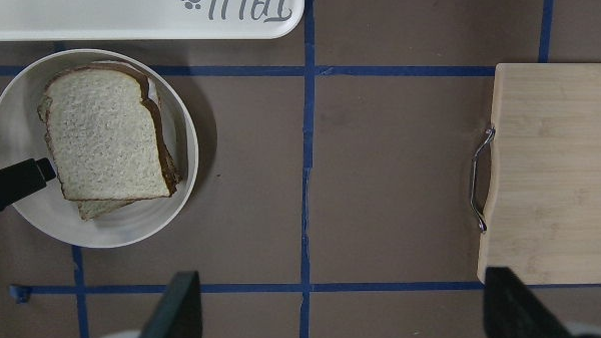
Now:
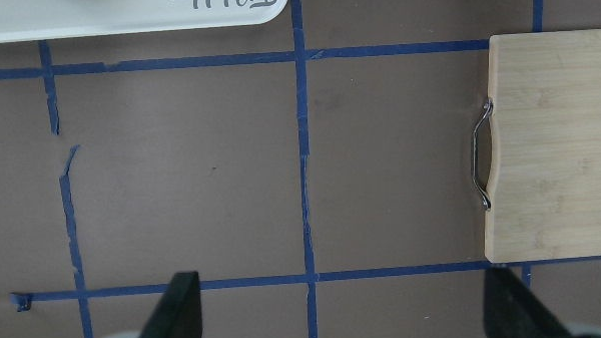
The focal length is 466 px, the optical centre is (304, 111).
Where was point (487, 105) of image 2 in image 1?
[489, 131]
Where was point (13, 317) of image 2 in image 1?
[12, 308]
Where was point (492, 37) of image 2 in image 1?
[498, 65]
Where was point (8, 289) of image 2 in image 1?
[8, 281]
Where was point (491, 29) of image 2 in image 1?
[498, 57]
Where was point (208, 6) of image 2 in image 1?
[223, 18]
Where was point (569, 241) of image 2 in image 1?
[560, 268]
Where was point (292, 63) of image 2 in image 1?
[302, 78]
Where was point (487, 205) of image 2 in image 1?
[483, 227]
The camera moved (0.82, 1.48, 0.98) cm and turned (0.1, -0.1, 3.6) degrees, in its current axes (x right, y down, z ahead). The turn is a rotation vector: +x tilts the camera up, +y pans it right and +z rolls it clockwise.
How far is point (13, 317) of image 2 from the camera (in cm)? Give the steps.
In image 1: (12, 308)
Lens distortion: small
Corrected for the turn = (12, 308) rotated by (-0.1, 0.1, -3.6) degrees = (26, 327)
Shift in x = 26 - 13 = 13 px
Pixels from centre = 26 - 304 = -278 px
Depth = (focal length · move right - pixels from centre · move ahead) / shift = (466 · 0.82 - (-278) · 0.98) / 13 = (382.12 - (-272.44)) / 13 = 654.56 / 13 = 50.4 cm
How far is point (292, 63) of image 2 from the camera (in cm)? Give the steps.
In image 1: (302, 78)
Lens distortion: small
Corrected for the turn = (302, 78) rotated by (-0.1, 0.1, -3.6) degrees = (301, 79)
Shift in y = 79 - 63 = 16 px
Pixels from centre = 79 - 111 = -32 px
Depth = (focal length · move down - pixels from centre · move ahead) / shift = (466 · 1.48 - (-32) · 0.98) / 16 = (689.68 - (-31.36)) / 16 = 721.04 / 16 = 45.1 cm
